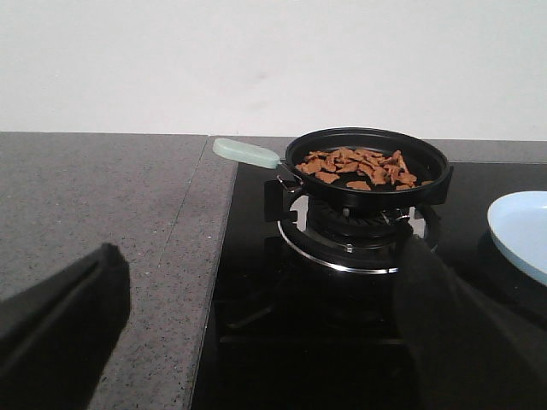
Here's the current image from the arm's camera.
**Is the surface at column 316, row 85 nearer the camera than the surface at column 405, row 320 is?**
Nope

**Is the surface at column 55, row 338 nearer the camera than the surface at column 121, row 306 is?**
Yep

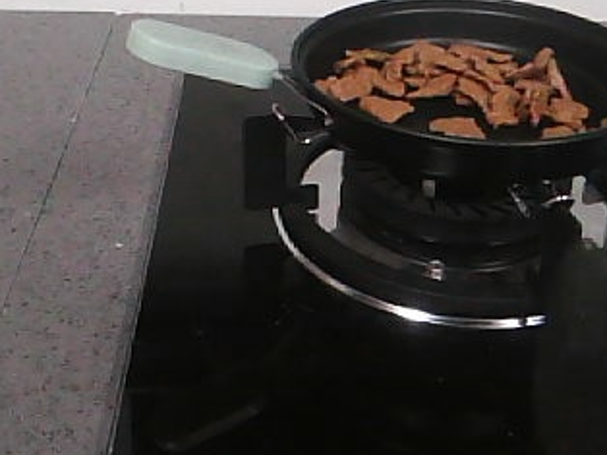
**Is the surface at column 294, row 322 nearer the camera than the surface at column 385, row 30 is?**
Yep

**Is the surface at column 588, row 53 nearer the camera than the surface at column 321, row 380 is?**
Nope

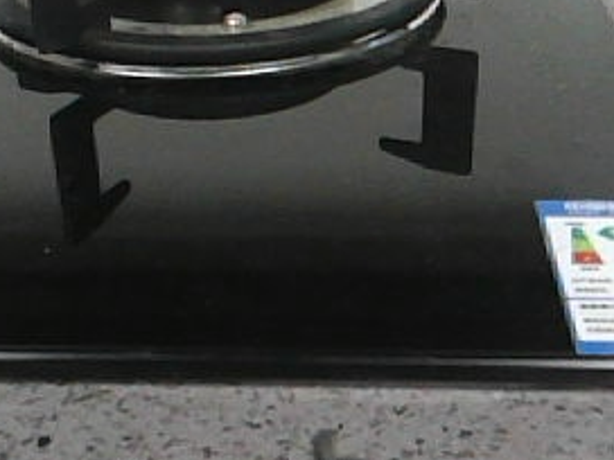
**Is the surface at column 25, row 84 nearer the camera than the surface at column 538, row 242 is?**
Nope

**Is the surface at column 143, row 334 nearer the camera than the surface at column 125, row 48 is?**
Yep

